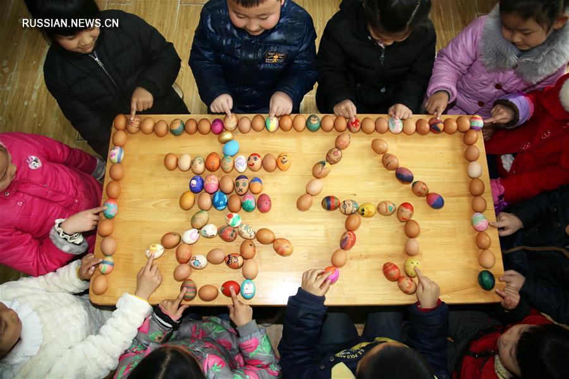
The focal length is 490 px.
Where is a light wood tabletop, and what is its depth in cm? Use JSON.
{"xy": [311, 225], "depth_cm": 147.6}
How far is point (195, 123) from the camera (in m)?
1.581
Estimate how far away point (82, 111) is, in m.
1.752
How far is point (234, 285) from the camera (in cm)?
139.8
